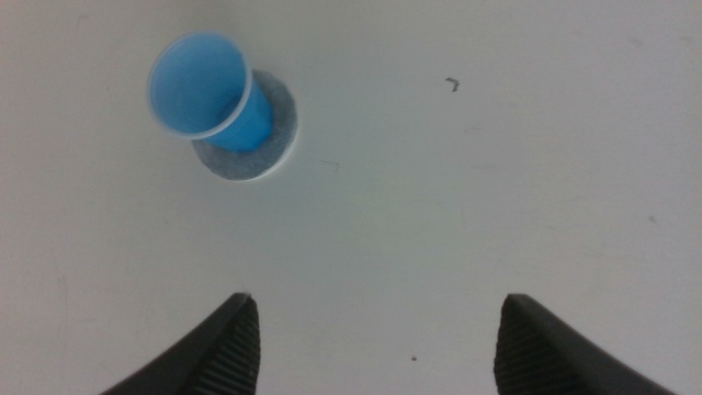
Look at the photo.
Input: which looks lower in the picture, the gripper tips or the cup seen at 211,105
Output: the gripper tips
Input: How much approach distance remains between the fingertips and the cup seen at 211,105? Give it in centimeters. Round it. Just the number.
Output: 27
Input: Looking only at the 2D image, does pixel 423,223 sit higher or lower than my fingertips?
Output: higher
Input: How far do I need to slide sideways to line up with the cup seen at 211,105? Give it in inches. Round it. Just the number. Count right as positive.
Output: -4
